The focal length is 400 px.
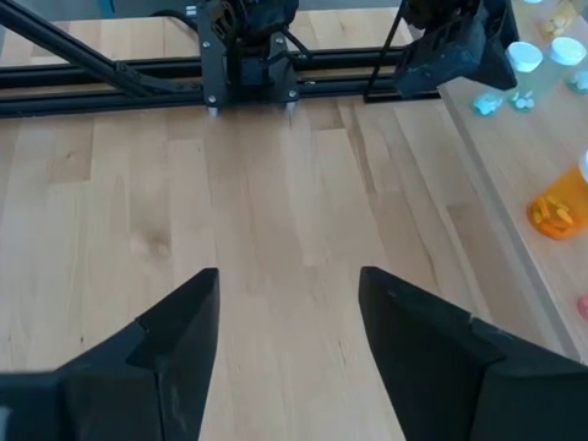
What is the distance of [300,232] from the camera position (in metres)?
0.46

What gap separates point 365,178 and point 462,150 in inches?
5.86

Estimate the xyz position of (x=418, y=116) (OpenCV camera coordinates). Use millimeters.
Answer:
(172, -145, 572)

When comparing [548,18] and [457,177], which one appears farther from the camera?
[457,177]

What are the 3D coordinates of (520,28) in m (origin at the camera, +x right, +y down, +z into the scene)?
(0.239, -0.204, 0.443)

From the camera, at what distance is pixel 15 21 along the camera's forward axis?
373 millimetres

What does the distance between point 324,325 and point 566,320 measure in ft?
0.66

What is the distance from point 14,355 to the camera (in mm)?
352

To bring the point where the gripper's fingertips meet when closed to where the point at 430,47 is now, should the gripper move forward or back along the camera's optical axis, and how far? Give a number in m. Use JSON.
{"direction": "forward", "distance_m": 0.173}

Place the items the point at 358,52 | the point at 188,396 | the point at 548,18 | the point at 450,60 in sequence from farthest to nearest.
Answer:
the point at 358,52 → the point at 548,18 → the point at 450,60 → the point at 188,396

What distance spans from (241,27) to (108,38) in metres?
0.26

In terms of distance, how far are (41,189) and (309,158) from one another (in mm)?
326

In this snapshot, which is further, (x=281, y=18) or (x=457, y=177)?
(x=457, y=177)

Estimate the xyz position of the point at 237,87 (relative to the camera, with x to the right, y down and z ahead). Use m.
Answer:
(-0.076, -0.174, 0.516)

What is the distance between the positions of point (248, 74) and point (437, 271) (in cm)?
33.1

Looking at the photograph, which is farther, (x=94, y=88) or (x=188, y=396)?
(x=94, y=88)

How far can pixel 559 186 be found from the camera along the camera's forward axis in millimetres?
309

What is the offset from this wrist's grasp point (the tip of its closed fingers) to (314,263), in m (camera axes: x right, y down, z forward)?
(0.021, 0.030, 0.333)

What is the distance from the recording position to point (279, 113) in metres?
0.54

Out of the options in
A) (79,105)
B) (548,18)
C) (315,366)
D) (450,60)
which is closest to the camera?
(450,60)

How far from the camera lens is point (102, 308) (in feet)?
1.26

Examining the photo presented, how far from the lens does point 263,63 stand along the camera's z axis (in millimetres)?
497

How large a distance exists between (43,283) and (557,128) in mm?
522

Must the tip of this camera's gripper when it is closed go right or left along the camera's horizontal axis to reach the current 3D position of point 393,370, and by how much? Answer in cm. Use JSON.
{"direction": "right", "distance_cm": 2.2}

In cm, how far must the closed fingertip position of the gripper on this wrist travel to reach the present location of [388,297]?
2.7

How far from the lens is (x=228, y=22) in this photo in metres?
0.45

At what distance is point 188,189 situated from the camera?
0.47m
